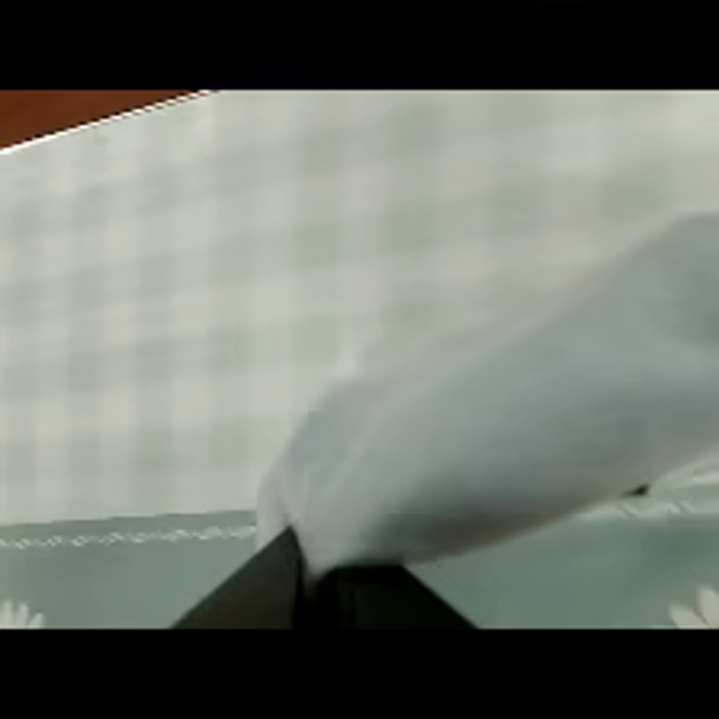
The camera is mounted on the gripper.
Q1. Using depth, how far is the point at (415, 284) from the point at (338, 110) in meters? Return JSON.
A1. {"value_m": 0.156}

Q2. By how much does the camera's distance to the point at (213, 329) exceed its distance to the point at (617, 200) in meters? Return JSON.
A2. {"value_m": 0.116}

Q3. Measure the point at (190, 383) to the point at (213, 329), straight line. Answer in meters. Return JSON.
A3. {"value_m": 0.052}

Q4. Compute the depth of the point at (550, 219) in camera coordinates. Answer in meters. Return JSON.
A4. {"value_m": 0.535}

